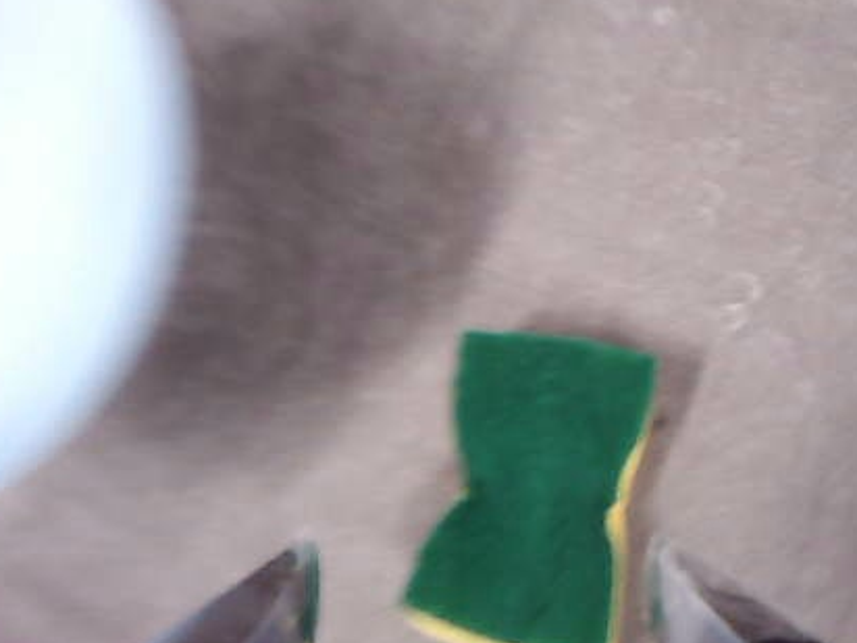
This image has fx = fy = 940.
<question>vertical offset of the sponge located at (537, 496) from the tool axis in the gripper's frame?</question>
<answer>66 mm down</answer>
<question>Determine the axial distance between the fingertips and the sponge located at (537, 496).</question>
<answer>~145 mm</answer>
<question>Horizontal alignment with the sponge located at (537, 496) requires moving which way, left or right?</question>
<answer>Right</answer>
